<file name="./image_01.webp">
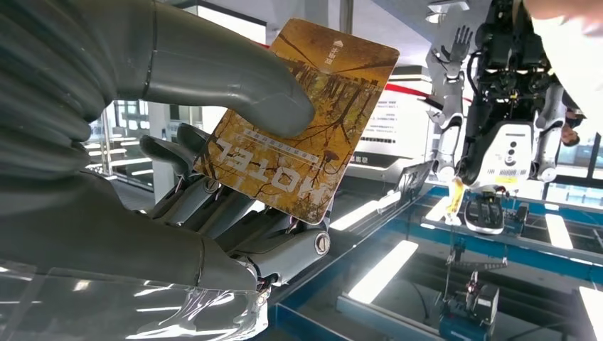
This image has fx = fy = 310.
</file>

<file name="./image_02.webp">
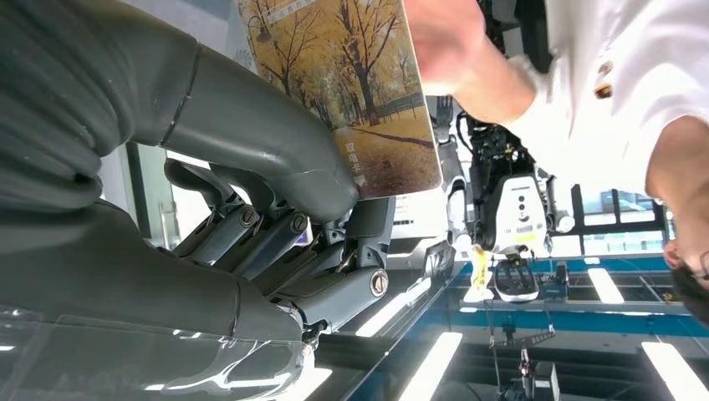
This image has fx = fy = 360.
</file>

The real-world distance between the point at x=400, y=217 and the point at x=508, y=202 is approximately 20.1 ft.
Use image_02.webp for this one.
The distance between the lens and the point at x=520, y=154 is 6.2 ft.
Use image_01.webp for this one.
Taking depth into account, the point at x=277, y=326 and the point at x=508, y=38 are 7.8 ft apart.
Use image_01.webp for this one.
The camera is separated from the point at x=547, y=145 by 5.6 ft.
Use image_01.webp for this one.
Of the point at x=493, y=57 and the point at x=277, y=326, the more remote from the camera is the point at x=277, y=326.
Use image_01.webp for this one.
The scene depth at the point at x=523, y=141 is 5.3 ft.
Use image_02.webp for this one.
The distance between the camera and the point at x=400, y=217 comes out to 25.9 ft.
